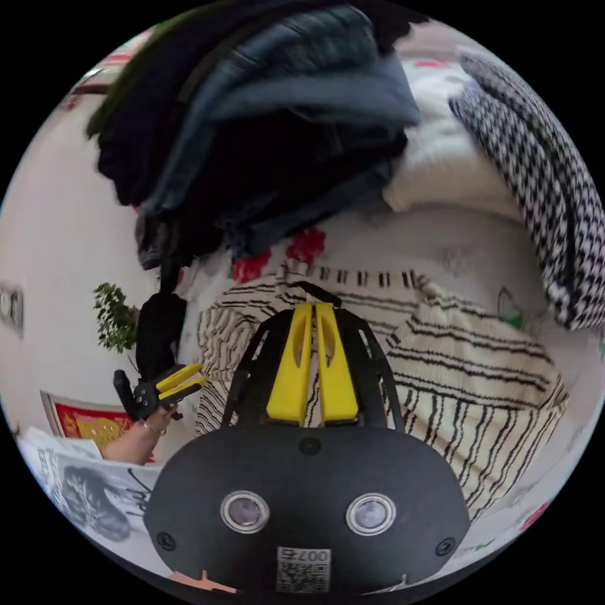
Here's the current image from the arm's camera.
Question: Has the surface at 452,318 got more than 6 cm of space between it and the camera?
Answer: yes

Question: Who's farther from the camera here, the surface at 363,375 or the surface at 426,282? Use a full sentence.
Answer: Between the surface at 363,375 and the surface at 426,282, the more distant from the lens is the surface at 426,282.

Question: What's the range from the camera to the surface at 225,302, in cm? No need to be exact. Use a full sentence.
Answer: The depth of the surface at 225,302 is 38 cm.

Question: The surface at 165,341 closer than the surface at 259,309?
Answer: no

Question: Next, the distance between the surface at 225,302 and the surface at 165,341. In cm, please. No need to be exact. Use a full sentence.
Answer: The estimated distance from the surface at 165,341 to the surface at 225,302 is 35 cm.

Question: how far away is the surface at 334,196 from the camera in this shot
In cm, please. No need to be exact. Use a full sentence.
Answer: The surface at 334,196 sits 20 cm from the camera.

